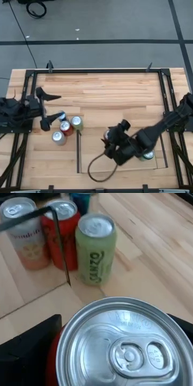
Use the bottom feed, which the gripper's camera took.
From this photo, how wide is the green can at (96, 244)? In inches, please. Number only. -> 2.4
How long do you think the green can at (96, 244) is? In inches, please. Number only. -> 5.0
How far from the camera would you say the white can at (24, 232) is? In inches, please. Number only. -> 10.9
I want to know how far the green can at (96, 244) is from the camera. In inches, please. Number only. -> 9.8
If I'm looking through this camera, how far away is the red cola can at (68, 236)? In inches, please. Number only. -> 11.0
